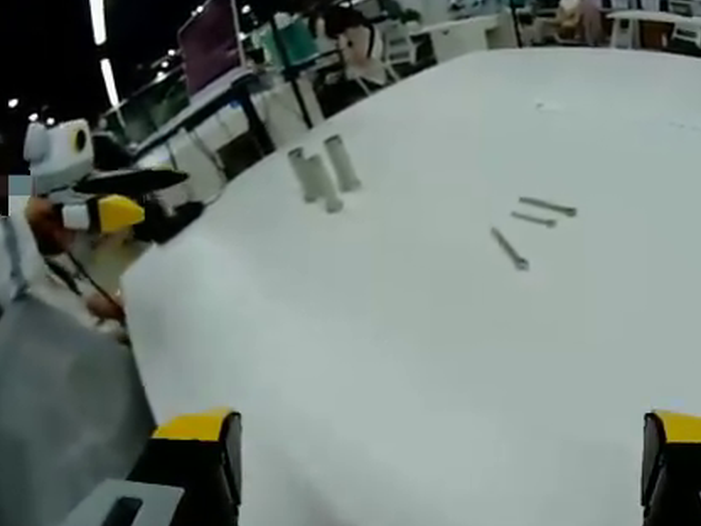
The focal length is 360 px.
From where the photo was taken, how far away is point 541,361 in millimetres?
161

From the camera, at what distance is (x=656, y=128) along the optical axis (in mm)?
281

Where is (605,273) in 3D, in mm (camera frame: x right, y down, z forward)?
(158, 8, 182)

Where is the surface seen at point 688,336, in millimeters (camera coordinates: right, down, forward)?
(175, 42, 123)

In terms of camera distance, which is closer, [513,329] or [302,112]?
[513,329]

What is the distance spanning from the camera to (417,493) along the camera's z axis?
0.454 ft

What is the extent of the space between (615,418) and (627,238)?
0.138 m

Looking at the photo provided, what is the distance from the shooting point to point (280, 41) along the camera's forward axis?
172.5 centimetres

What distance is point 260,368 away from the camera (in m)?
0.245

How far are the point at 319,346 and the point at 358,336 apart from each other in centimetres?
2.9

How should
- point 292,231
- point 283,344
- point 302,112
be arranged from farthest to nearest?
point 302,112, point 292,231, point 283,344

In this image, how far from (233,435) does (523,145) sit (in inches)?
15.26

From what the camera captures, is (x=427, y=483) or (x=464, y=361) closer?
(x=427, y=483)

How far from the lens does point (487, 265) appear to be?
9.15 inches

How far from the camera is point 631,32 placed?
2645 mm

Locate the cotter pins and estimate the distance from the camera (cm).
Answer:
[550, 223], 23.8 cm

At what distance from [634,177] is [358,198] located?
11.19 inches

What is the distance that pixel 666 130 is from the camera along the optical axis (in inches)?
10.66
